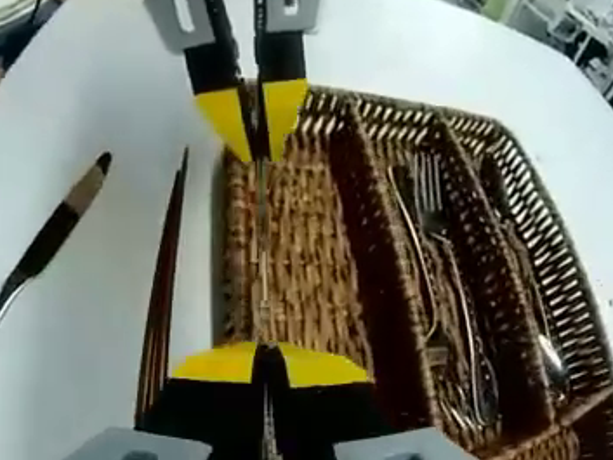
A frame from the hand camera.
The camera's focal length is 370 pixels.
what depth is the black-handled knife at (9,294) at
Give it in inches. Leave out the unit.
6.2
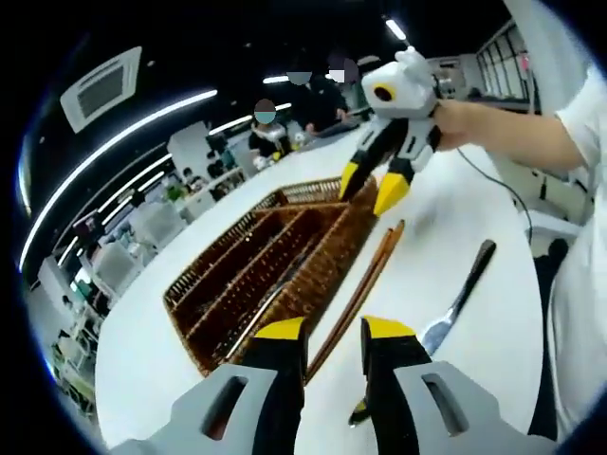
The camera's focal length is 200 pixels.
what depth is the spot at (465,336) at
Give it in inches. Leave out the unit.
4.5
